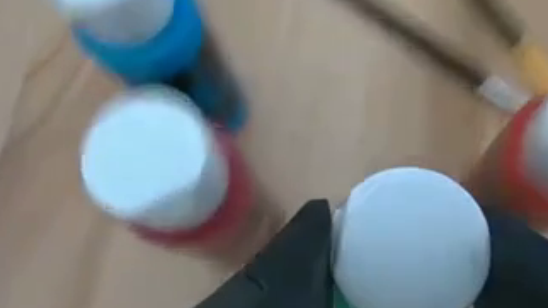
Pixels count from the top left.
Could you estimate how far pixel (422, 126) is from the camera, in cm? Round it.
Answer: 21
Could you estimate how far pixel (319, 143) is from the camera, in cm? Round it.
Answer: 22
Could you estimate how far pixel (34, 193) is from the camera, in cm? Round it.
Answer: 23
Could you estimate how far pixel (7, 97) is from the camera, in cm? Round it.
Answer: 24
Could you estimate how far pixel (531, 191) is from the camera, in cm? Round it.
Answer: 12
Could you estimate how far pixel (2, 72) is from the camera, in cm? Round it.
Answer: 25
